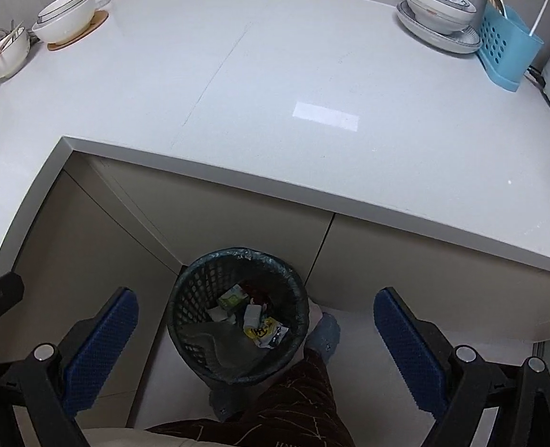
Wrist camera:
How far apart are the surface at <138, 248> and the surface at <281, 127> in real space, point to point?
The 3D distance between the surface at <138, 248> and the surface at <281, 127> comes to 552 mm.
How far do you reckon the surface at <48, 148> is from the surface at <460, 99>?
The actual distance between the surface at <48, 148> and the surface at <460, 99> is close to 646 mm.
Which is at a greater distance from the camera, the surface at <138, 248> or the surface at <81, 59>?
Between the surface at <138, 248> and the surface at <81, 59>, the more distant from the lens is the surface at <138, 248>.
Between the surface at <48, 148> and the surface at <245, 324>, which is at greater depth?
Comparing the surface at <245, 324> and the surface at <48, 148>, the more distant object is the surface at <245, 324>.
Depth to the surface at <195, 85>, please.
The photo places the surface at <195, 85> at a depth of 372 mm.
Depth to the surface at <281, 127>, please.
The camera is separated from the surface at <281, 127> by 335 mm.
what is distance of the surface at <460, 99> to the camera
The camera depth at the surface at <460, 99> is 368 mm.
What is the true 3D distance from the surface at <81, 59> to the surface at <195, 85>?
The distance of the surface at <81, 59> from the surface at <195, 85> is about 327 mm.
